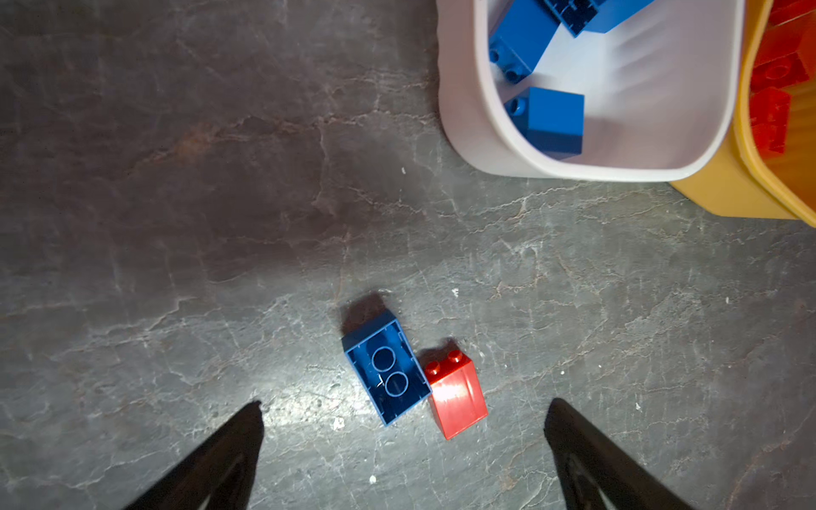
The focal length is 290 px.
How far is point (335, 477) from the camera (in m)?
0.17
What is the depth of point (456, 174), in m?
0.18
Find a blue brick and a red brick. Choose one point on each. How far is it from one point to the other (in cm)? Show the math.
Blue brick: at (386, 376), depth ~ 15.8 cm
Red brick: at (457, 399), depth ~ 17.8 cm
Offset across the image ~ 4.8 cm
Depth offset = 17.8 - 15.8 = 2.0 cm
Total distance = sqrt(offset across the image**2 + depth offset**2) = sqrt(4.8**2 + 2.0**2) = 5.2 cm
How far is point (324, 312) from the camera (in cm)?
16.6
